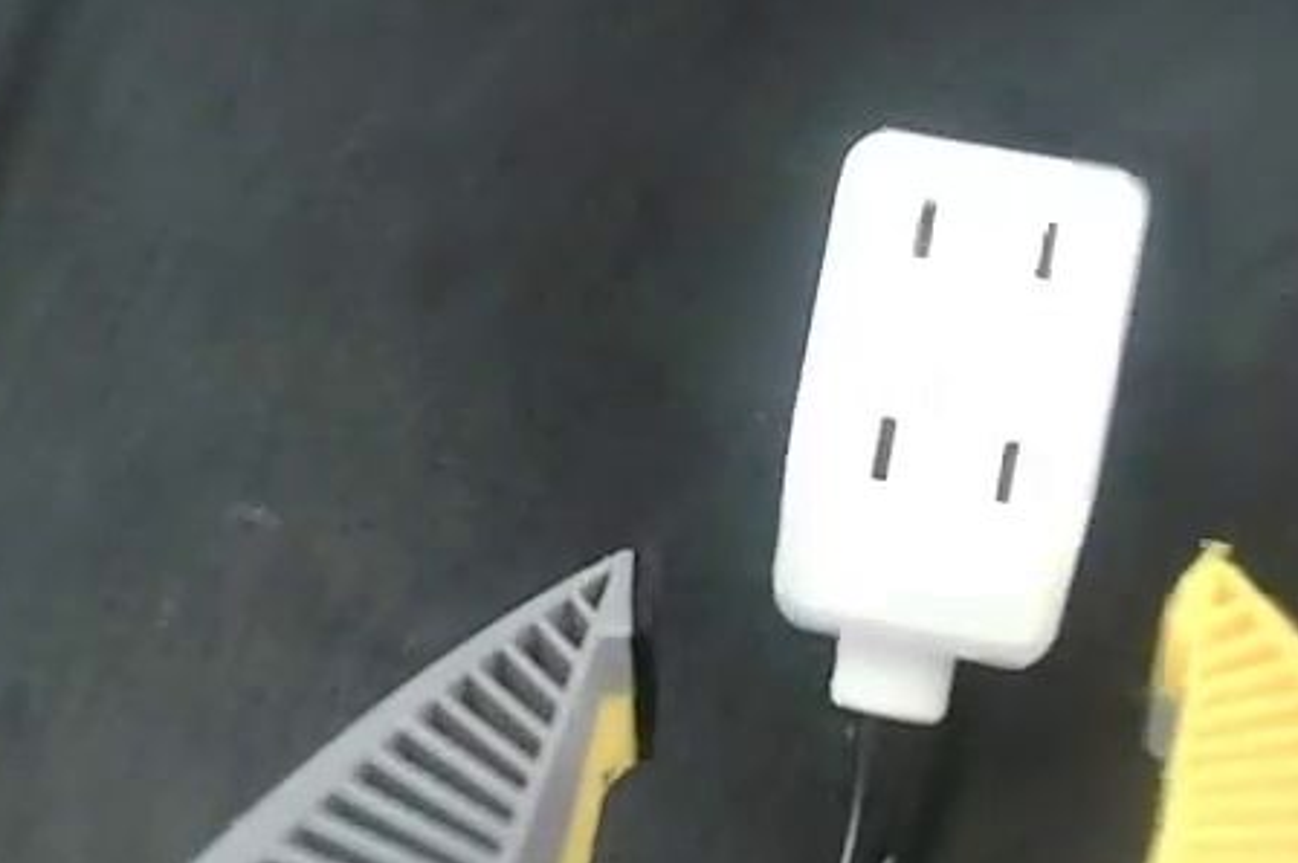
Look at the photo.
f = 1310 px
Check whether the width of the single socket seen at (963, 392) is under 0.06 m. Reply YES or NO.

YES

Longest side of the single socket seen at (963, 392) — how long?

Best guess, 5.4 cm.

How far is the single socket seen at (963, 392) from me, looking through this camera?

The depth is 11.9 cm.

